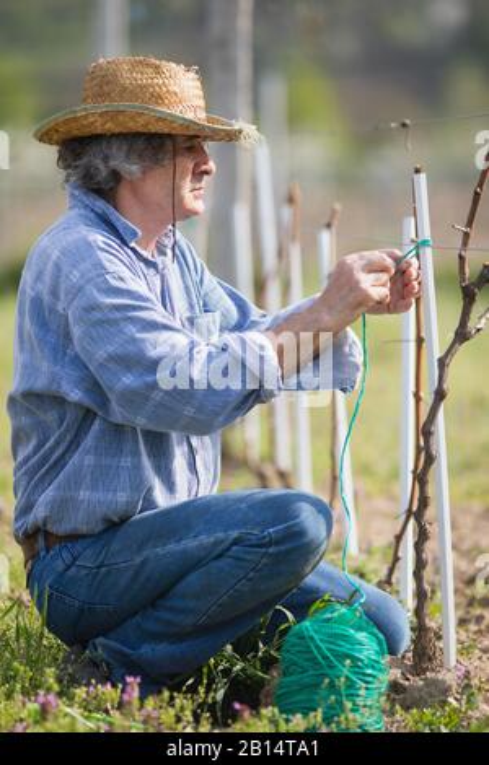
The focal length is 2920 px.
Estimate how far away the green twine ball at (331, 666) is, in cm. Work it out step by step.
Opposite edges: (334, 602), (335, 726)
Actual span ≈ 28.1 cm
Span in pixels = √((335 - 334)² + (726 - 602)²) = 124 px
Distance from the camera = focal length · actual span / span in pixels = 2920 · 28.1 / 124 = 661.7 cm
